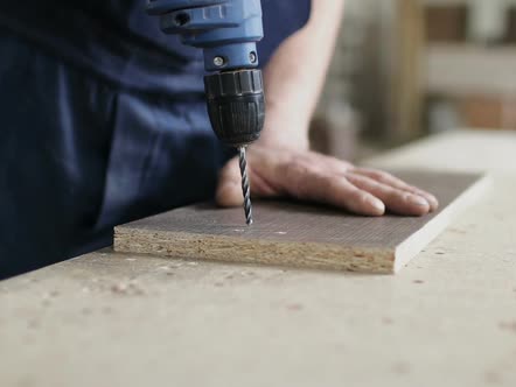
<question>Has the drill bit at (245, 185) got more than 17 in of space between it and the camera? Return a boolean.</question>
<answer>True</answer>
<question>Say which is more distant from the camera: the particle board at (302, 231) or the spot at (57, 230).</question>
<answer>spot at (57, 230)</answer>
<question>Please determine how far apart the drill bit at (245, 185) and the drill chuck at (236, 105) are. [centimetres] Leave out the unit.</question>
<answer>7.5</answer>
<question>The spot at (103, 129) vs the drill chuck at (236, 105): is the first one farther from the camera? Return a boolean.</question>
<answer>True</answer>
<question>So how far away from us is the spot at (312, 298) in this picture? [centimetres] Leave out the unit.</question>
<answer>72.9</answer>
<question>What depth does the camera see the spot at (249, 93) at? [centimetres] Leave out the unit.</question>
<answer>80.1</answer>
